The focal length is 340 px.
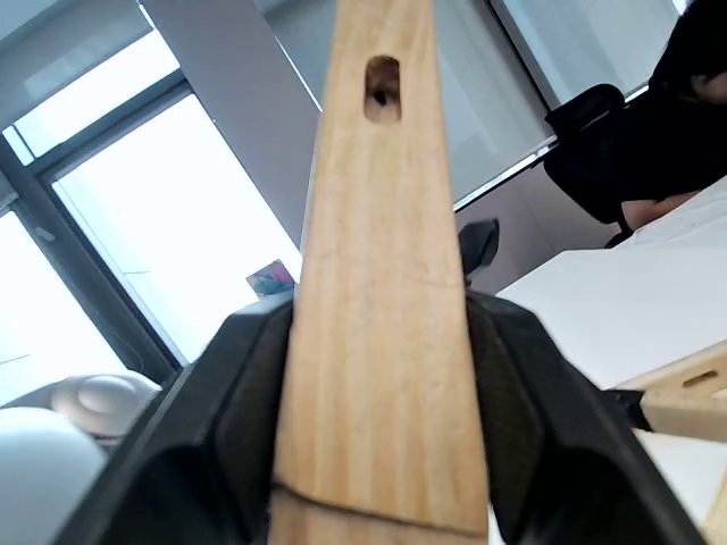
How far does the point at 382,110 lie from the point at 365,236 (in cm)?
4.0

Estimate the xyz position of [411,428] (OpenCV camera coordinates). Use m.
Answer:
(0.008, 0.027, 0.065)

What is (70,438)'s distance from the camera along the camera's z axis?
6.73 inches

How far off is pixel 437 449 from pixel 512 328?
0.03 m

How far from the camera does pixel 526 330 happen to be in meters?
0.06

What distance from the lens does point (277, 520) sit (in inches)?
2.39

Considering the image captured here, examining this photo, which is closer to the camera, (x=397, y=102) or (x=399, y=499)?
(x=399, y=499)

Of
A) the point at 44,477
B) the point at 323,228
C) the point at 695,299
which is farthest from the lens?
the point at 695,299

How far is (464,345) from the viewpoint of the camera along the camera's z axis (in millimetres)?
72

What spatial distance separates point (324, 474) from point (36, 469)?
0.17 meters

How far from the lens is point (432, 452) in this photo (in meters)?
0.06

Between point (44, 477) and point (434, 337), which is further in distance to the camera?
point (44, 477)

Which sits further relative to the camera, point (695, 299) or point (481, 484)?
point (695, 299)

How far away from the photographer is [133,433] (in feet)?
0.18

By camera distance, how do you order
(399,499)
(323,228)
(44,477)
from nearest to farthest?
(399,499) < (323,228) < (44,477)

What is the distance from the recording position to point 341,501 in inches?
2.40

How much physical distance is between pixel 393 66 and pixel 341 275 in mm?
64

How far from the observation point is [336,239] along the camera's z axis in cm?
8.1

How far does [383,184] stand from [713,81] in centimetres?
124.7

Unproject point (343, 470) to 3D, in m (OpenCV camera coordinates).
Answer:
(-0.005, 0.033, 0.063)

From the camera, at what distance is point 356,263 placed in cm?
7.9

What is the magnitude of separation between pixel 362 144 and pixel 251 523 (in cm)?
8.7

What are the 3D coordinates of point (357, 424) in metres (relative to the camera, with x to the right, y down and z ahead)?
(-0.002, 0.026, 0.065)
